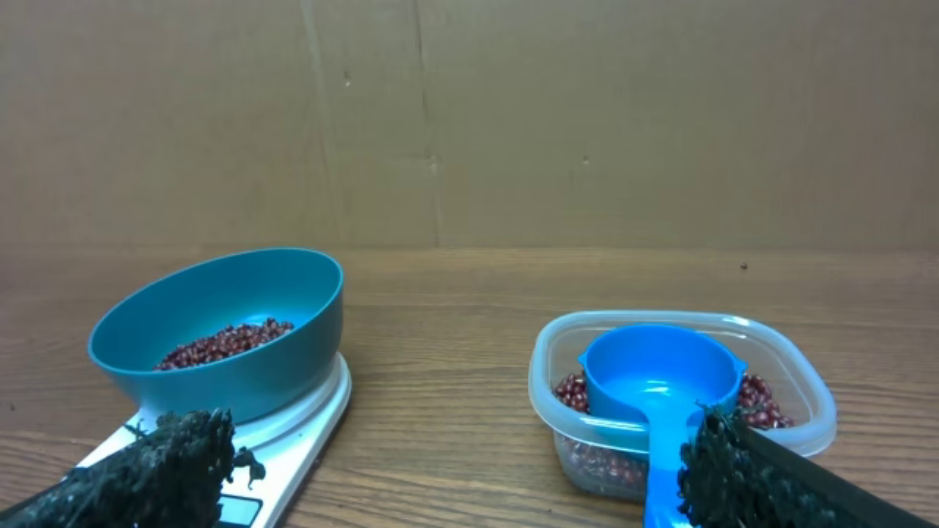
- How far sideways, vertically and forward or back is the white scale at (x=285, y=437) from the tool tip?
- Left: 123mm, down: 170mm, forward: 169mm.
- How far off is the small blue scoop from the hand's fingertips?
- Around 266mm.
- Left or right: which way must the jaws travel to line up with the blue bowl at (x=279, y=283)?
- Left.
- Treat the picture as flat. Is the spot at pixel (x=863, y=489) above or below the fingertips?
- Below.
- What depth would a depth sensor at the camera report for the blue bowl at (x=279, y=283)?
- Around 414mm.
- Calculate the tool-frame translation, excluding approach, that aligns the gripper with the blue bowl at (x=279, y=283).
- Left: 164mm, down: 118mm.
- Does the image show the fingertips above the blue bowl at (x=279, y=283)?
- No.
